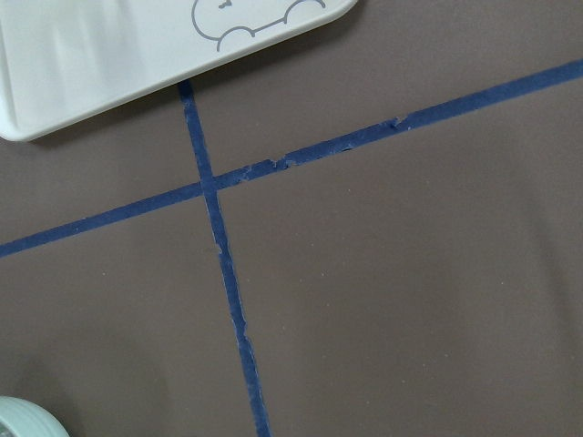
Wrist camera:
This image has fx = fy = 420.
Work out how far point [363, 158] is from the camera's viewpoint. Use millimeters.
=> 265 mm
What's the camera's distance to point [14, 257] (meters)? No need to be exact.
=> 0.34 m
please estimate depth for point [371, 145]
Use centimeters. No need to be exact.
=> 26 cm
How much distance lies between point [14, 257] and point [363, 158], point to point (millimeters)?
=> 288 mm
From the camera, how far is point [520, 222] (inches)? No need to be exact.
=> 9 in
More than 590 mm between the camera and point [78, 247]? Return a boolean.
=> False
